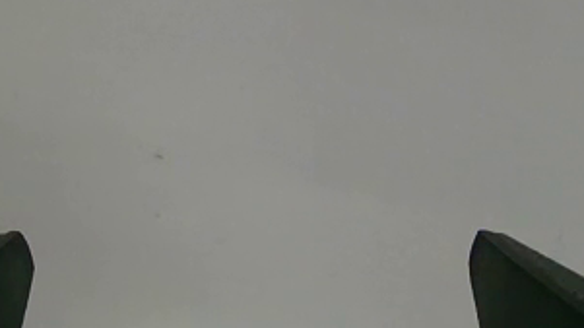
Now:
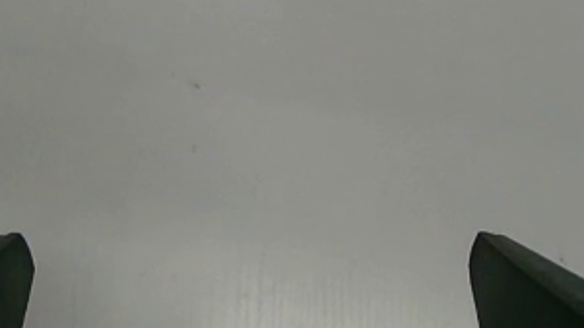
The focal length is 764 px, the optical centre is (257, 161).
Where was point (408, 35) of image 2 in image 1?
[349, 112]
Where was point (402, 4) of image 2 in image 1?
[343, 85]
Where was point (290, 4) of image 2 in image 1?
[242, 85]
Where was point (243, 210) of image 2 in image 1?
[202, 267]
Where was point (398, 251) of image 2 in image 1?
[347, 305]
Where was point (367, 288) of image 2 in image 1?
out of view
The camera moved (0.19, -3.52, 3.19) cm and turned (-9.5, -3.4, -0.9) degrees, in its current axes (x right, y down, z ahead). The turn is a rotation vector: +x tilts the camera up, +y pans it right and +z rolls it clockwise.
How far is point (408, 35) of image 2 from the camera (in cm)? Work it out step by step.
Same point in image 1: (349, 112)
Lens distortion: small
Without the rotation = (349, 112) rotated by (9.5, 3.4, 0.9) degrees = (400, -17)
Shift in y = -17 - 35 = -52 px
Pixels from centre = -17 - 161 = -178 px
Depth = (focal length * move down - pixels from centre * move ahead) / shift = (764 * (-3.52) - (-178) * 3.19) / (-52) = (-2689.28 - (-567.82)) / (-52) = -2121.46 / (-52) = 40.8 cm
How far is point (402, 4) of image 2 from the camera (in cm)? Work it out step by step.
Same point in image 1: (343, 85)
Lens distortion: small
Without the rotation = (343, 85) rotated by (9.5, 3.4, 0.9) degrees = (395, -46)
Shift in y = -46 - 4 = -50 px
Pixels from centre = -46 - 161 = -207 px
Depth = (focal length * move down - pixels from centre * move ahead) / shift = (764 * (-3.52) - (-207) * 3.19) / (-50) = (-2689.28 - (-660.33)) / (-50) = -2028.95 / (-50) = 40.6 cm
